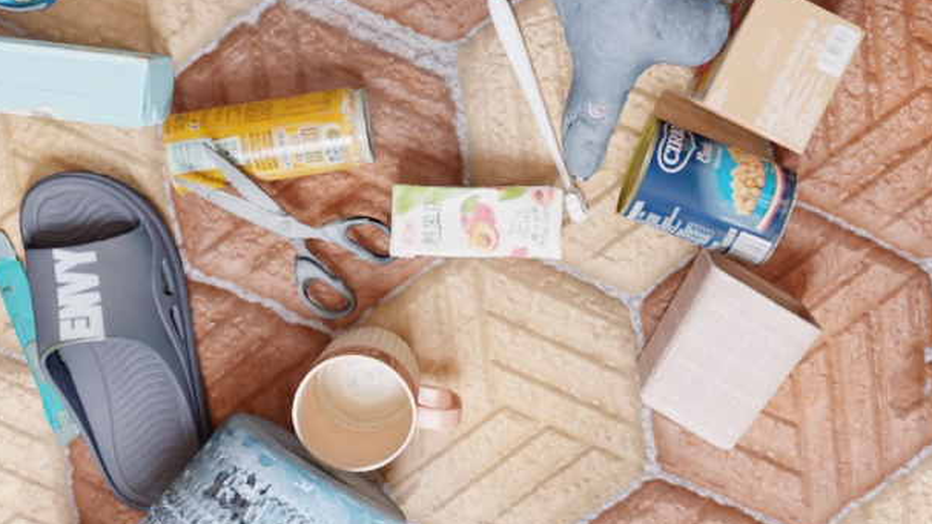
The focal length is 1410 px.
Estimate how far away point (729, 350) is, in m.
0.966
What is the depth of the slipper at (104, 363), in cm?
102.3
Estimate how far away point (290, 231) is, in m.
1.003
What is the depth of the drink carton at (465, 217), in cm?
101.7
